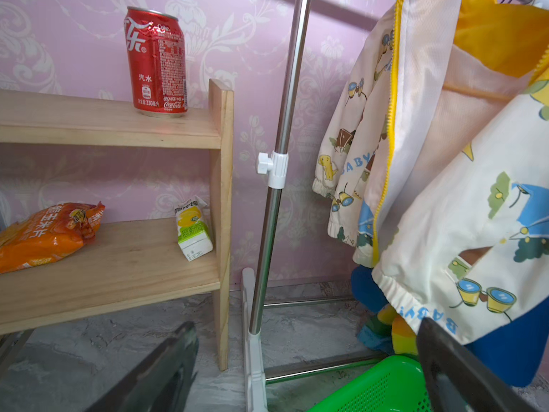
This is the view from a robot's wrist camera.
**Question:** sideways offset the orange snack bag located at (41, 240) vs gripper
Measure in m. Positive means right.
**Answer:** -0.367

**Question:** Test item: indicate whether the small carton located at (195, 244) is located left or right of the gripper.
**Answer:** left

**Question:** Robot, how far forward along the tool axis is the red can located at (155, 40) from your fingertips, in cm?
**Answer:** 27.1

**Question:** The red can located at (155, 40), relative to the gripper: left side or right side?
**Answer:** left

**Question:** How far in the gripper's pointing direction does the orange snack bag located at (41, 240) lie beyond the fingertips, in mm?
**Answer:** 205

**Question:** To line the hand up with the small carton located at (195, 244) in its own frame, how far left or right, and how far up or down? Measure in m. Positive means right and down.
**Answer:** -0.187, 0.161

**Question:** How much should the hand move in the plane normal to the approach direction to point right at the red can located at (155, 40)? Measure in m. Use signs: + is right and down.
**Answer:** -0.183, -0.112

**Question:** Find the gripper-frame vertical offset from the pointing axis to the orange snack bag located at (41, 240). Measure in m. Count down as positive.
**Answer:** 0.113

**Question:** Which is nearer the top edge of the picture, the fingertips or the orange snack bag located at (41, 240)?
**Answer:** the orange snack bag located at (41, 240)

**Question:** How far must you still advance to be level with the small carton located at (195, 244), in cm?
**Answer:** 25.7

